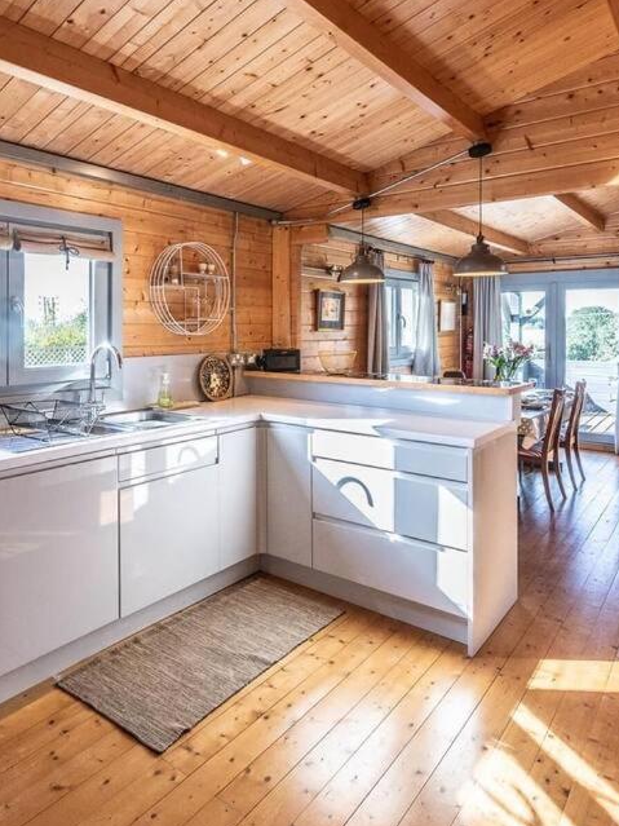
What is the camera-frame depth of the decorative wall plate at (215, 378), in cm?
425.0
